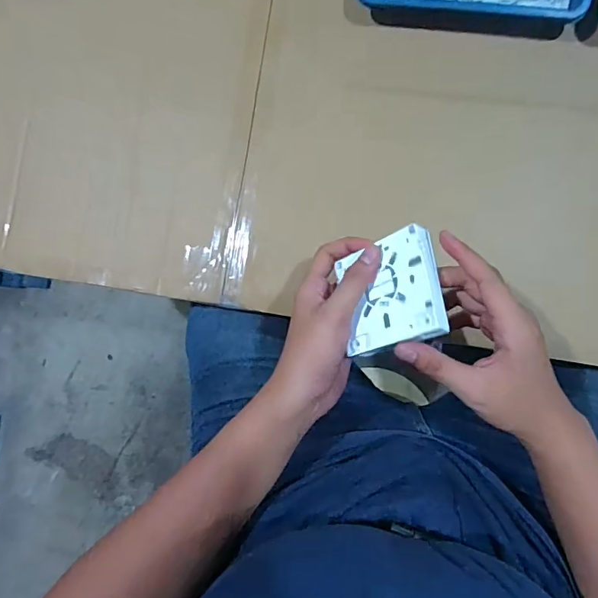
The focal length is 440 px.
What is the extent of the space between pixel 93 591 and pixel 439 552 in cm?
25.3

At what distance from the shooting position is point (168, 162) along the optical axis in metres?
0.527

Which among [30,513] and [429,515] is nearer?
[429,515]

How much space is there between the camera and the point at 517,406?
316mm

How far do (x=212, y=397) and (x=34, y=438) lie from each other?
3.654 ft

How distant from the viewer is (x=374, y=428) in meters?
0.419

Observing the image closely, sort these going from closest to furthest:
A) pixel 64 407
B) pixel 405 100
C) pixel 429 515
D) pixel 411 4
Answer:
pixel 429 515 < pixel 411 4 < pixel 405 100 < pixel 64 407

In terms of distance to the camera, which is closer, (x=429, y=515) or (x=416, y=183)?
(x=429, y=515)

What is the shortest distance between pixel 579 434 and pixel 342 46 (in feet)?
1.498

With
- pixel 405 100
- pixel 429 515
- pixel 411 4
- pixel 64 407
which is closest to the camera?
pixel 429 515

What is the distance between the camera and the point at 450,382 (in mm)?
315

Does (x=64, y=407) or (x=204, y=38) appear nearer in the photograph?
(x=204, y=38)

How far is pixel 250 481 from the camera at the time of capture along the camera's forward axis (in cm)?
35.1

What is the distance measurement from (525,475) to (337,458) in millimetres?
168

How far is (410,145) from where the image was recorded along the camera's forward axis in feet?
1.740

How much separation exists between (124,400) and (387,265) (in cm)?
114.3

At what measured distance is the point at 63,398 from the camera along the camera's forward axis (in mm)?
1320

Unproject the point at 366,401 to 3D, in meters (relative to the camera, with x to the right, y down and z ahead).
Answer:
(0.070, 0.103, 0.445)

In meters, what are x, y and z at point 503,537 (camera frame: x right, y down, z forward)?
(0.163, 0.187, 0.344)

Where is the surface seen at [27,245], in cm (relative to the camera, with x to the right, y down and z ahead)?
(-32.0, -6.5, 54.4)

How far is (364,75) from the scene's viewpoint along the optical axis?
499 millimetres

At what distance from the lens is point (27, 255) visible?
0.545 meters

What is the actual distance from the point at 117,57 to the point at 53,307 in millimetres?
1010
